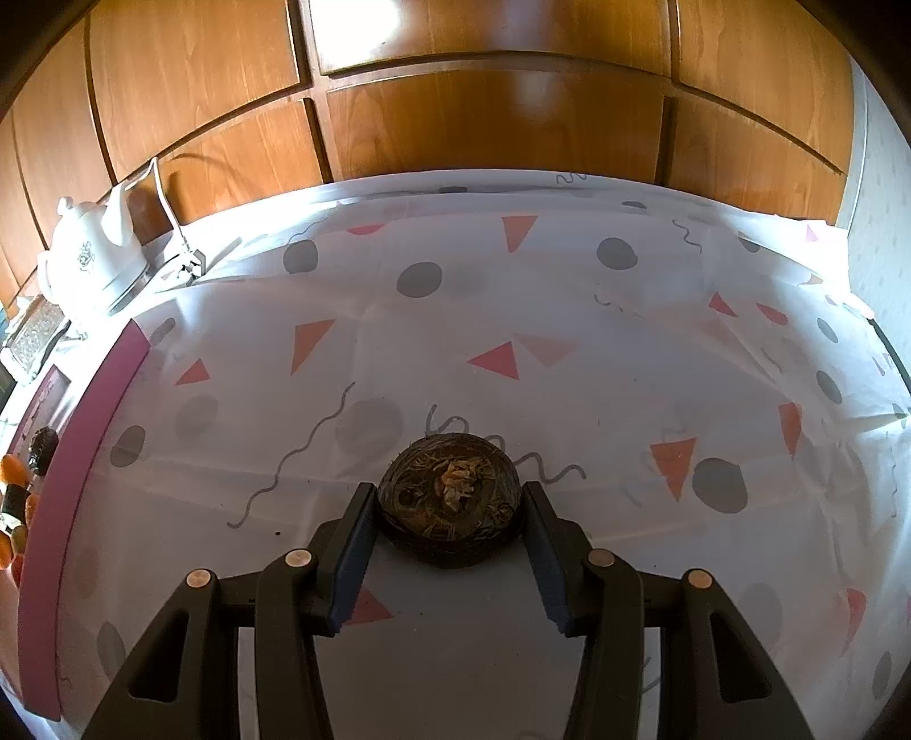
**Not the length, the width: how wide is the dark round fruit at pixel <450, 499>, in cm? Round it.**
4 cm

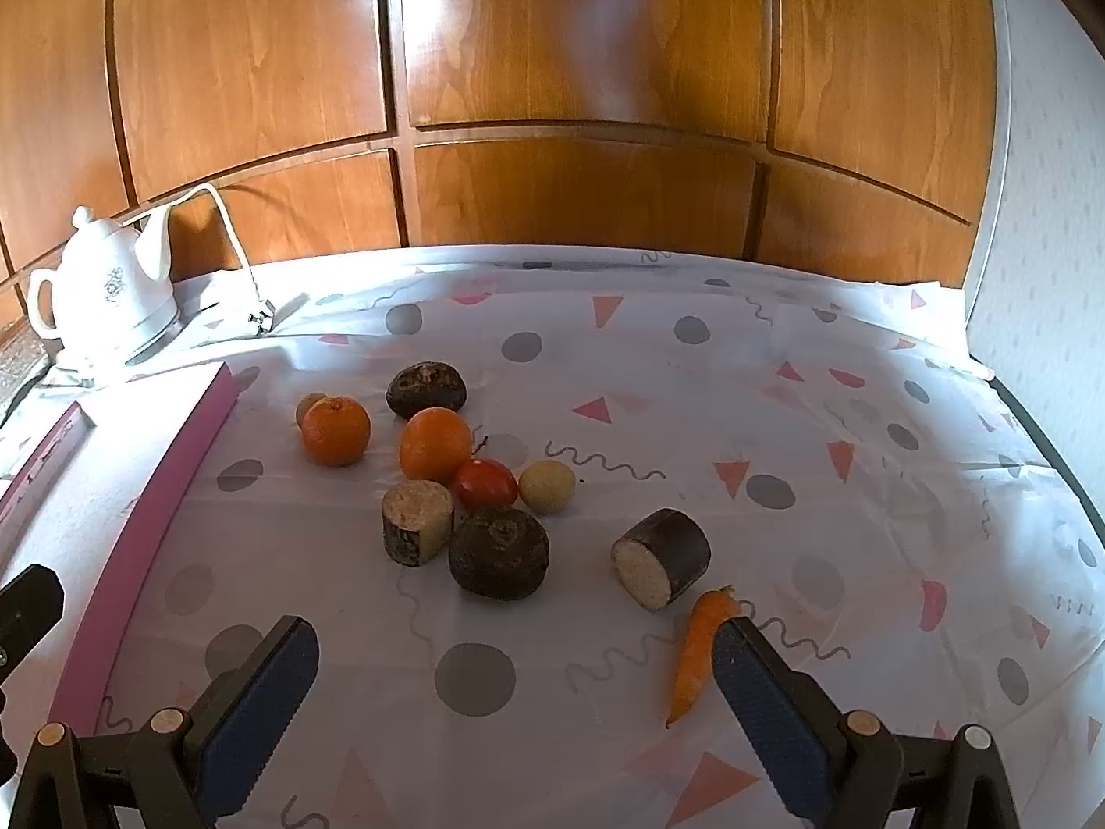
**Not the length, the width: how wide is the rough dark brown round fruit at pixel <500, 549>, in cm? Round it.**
4 cm

